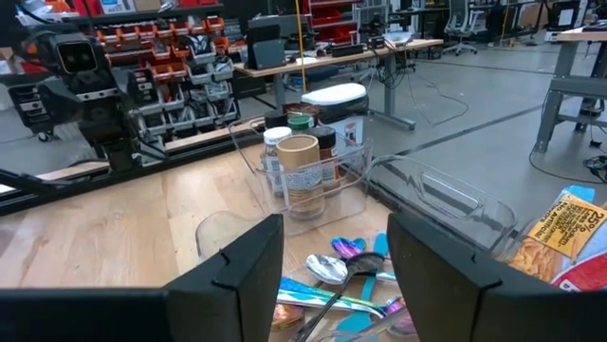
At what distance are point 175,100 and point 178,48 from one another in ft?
1.10

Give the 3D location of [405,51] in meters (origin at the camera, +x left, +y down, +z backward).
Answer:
(-0.918, -1.097, -2.789)

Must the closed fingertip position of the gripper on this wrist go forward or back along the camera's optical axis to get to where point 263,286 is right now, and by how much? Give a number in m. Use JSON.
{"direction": "back", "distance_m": 0.033}

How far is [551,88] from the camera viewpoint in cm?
212.3

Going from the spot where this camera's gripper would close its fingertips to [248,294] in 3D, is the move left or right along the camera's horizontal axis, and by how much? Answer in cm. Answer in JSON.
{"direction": "left", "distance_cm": 2.2}

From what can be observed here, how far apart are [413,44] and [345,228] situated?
267.6 centimetres

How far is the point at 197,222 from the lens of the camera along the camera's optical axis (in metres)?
0.48

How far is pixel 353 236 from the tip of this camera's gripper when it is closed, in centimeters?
31.7

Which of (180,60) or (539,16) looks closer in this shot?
(180,60)

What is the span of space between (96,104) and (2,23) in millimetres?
4115

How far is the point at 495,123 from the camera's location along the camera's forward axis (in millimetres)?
2841

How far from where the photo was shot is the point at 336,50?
2.49 meters

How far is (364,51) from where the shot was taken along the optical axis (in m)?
2.53

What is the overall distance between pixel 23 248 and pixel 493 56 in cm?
635.1

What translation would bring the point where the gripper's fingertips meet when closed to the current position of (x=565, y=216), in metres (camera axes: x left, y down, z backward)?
(-0.151, 0.009, -0.079)

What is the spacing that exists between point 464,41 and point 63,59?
21.444 feet

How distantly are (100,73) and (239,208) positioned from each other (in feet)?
0.98

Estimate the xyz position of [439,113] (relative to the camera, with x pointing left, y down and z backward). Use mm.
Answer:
(-1410, -611, -3198)

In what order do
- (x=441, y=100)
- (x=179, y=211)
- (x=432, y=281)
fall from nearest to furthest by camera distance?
1. (x=432, y=281)
2. (x=179, y=211)
3. (x=441, y=100)

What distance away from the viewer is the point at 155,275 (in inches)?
15.34

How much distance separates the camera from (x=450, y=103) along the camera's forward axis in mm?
3467

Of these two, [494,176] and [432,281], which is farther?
[494,176]

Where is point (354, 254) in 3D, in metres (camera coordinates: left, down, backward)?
(-0.058, 0.097, -0.364)

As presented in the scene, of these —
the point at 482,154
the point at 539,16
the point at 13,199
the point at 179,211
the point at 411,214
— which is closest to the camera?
the point at 411,214

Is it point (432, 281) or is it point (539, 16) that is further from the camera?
point (539, 16)

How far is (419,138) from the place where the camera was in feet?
8.86

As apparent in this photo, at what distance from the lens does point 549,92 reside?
7.123 feet
